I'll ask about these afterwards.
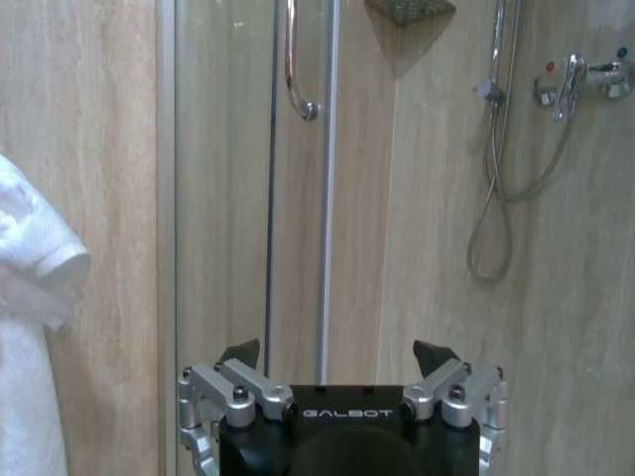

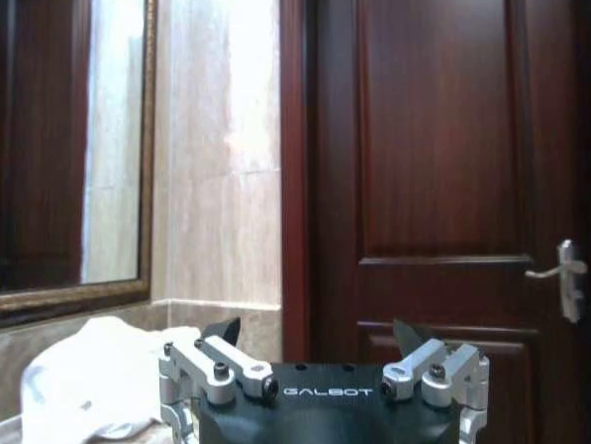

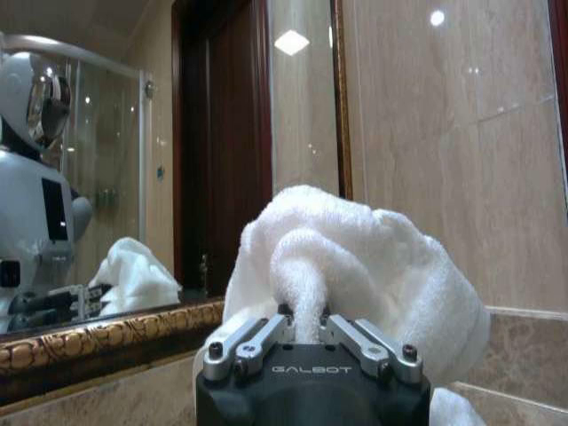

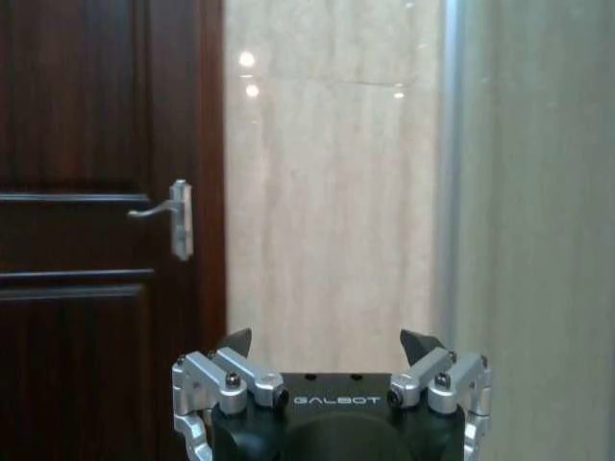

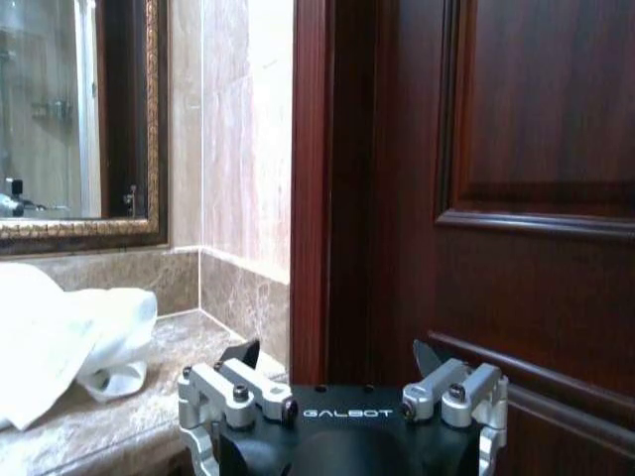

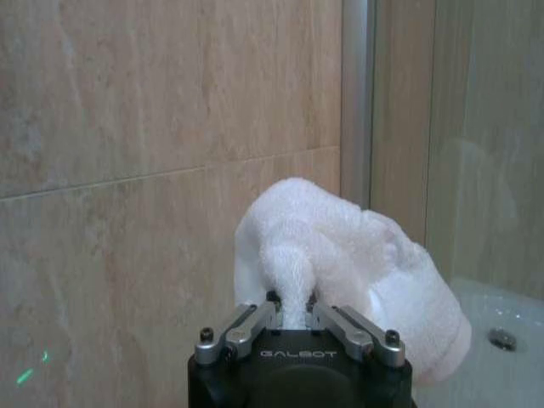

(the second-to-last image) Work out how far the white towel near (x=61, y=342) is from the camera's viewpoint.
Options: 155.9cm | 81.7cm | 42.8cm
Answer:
42.8cm
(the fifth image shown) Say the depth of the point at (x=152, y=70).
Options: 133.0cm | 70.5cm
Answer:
70.5cm
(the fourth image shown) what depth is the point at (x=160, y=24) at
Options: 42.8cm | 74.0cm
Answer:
74.0cm
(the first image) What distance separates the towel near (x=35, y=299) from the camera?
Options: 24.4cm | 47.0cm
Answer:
47.0cm
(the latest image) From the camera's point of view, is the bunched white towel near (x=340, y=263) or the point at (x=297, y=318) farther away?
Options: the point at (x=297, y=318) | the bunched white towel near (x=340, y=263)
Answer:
the bunched white towel near (x=340, y=263)
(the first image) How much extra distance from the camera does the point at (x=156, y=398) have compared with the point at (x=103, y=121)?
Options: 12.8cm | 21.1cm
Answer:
12.8cm
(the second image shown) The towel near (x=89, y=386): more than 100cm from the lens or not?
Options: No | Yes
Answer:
No
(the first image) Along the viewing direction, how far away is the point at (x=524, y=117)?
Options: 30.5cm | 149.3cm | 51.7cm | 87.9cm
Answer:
87.9cm
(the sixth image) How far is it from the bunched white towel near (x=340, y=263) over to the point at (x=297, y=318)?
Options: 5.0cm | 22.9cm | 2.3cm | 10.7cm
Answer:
5.0cm
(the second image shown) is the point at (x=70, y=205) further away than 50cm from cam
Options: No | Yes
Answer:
Yes
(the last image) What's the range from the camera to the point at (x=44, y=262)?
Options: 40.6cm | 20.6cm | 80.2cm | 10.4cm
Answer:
20.6cm
